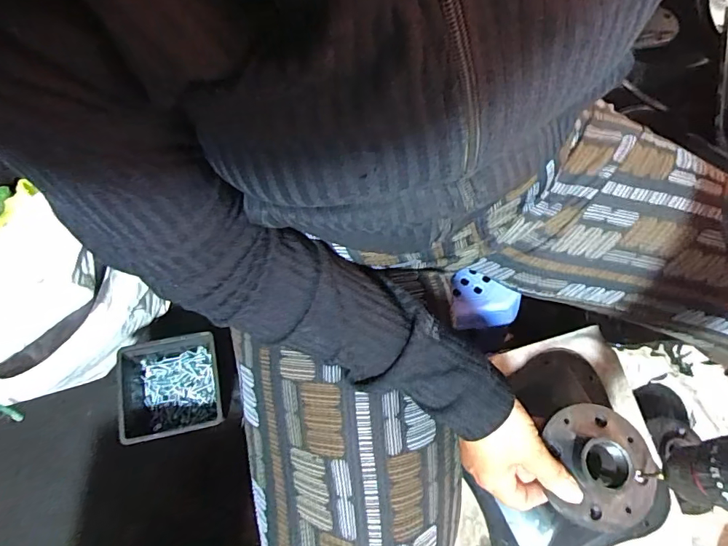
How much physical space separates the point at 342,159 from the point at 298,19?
7.3cm

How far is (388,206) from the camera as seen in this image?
0.30 metres

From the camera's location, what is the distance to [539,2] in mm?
173

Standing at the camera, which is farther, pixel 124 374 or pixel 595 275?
pixel 124 374

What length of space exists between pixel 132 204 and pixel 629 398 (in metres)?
0.51

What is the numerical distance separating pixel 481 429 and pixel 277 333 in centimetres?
17.2

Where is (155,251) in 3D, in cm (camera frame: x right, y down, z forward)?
(-12.4, -1.3, 26.9)

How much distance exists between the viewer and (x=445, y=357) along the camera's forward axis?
348mm

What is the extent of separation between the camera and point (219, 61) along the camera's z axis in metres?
0.16

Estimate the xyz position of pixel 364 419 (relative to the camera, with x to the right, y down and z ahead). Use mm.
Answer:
(0, 118, 366)

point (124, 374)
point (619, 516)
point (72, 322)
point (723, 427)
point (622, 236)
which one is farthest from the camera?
point (723, 427)

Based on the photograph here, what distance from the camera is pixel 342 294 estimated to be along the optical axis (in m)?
0.34

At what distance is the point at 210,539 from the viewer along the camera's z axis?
68.7cm

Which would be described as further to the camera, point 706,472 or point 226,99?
point 706,472

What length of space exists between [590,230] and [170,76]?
414mm

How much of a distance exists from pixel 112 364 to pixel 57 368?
114 millimetres

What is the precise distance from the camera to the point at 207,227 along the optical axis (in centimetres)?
27.4

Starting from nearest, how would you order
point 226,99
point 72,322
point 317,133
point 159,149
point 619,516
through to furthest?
point 226,99 < point 317,133 < point 159,149 < point 619,516 < point 72,322

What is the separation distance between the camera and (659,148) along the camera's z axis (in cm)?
44.4

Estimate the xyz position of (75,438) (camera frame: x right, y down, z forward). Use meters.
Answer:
(-0.444, 0.255, 0.694)

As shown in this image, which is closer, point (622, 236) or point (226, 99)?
point (226, 99)

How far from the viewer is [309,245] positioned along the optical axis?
35.2 cm

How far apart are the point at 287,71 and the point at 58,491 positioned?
804mm
